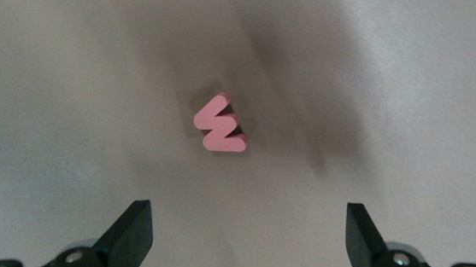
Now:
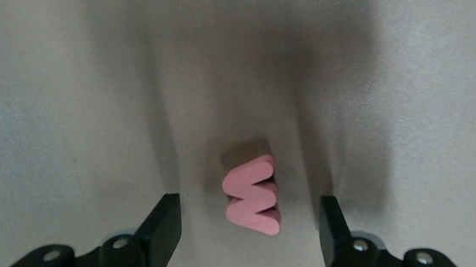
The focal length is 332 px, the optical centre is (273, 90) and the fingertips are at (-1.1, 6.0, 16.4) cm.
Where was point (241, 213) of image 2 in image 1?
[213, 141]
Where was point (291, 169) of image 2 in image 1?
[243, 98]
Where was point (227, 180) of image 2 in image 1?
[197, 118]
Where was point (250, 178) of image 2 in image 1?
[213, 112]
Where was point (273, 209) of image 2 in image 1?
[238, 132]
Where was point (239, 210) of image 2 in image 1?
[211, 139]
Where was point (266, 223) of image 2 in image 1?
[234, 144]
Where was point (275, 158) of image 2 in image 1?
[229, 92]
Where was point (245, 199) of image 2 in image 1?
[213, 129]
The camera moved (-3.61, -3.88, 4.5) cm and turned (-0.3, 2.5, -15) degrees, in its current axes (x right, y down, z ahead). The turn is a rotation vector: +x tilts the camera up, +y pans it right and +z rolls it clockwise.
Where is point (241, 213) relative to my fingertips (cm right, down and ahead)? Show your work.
Same point in image 1: (213, 141)
Lens distortion: small
Corrected for the turn = (213, 141) rotated by (0.3, -2.5, 15) degrees = (187, 120)
Parallax in y = 120 - 213 = -93 px
Pixels from centre = 120 - 90 = 30 px
Depth = (focal length * move down - pixels from centre * move ahead) / parallax = (332 * (-3.88) - 30 * 4.5) / (-93) = (-1288.16 - 135) / (-93) = -1423.16 / (-93) = 15.3 cm
Right of the camera = (x - centre x) * depth / focal length = (241 - 273) * 15.3 / 332 = -1.5 cm
Down from the camera = (y - centre y) * depth / focal length = (213 - 90) * 15.3 / 332 = 5.7 cm
From the fingertips = (right, down, depth) - fingertips = (-1.5, 5.7, 15.3) - (-1.1, 6.0, 16.4) = (-0.4, -0.3, -1.1) cm
Between the fingers? yes
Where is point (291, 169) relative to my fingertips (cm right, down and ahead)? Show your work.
Same point in image 1: (243, 98)
Lens distortion: small
Corrected for the turn = (243, 98) rotated by (0.3, -2.5, 15) degrees = (228, 86)
Parallax in y = 86 - 169 = -83 px
Pixels from centre = 86 - 90 = -4 px
Depth = (focal length * move down - pixels from centre * move ahead) / parallax = (332 * (-3.88) - (-4) * 4.5) / (-83) = (-1288.16 - (-18)) / (-83) = -1270.16 / (-83) = 15.3 cm
Right of the camera = (x - centre x) * depth / focal length = (291 - 273) * 15.3 / 332 = 0.8 cm
Down from the camera = (y - centre y) * depth / focal length = (169 - 90) * 15.3 / 332 = 3.6 cm
From the fingertips = (right, down, depth) - fingertips = (0.8, 3.6, 15.3) - (-1.1, 6.0, 16.4) = (1.9, -2.4, -1.1) cm
Between the fingers? no
